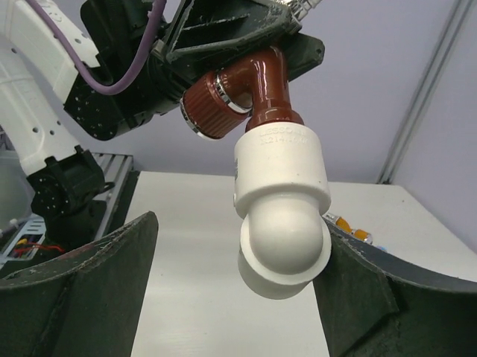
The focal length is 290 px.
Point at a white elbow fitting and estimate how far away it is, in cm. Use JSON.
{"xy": [282, 200], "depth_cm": 10.1}
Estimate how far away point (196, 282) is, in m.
0.438
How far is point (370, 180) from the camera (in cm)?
88.7
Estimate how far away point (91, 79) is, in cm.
27.5
